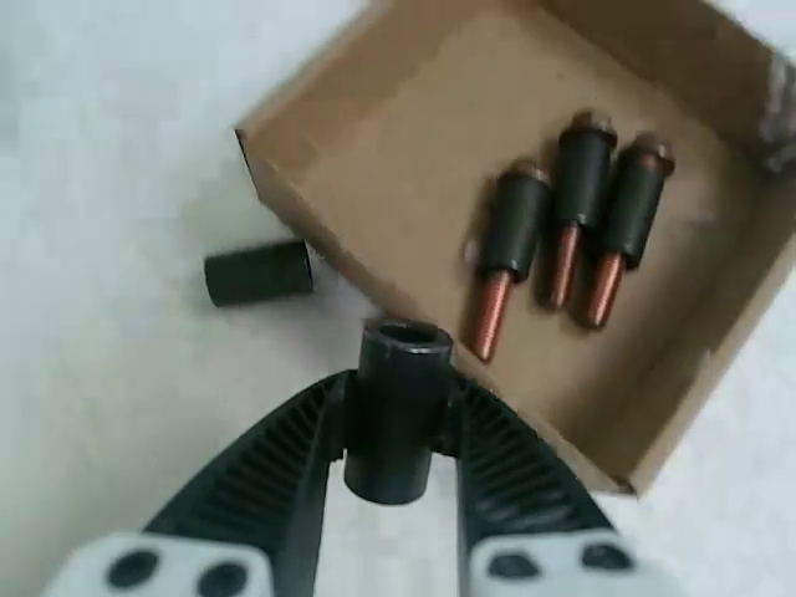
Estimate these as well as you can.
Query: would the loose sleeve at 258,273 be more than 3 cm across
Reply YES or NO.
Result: NO.
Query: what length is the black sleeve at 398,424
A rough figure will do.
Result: Approx. 4 cm.
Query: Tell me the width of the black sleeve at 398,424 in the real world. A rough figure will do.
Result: Approx. 2 cm.
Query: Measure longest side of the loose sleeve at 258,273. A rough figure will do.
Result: Approx. 4 cm.
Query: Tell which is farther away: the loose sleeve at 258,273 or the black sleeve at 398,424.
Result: The loose sleeve.
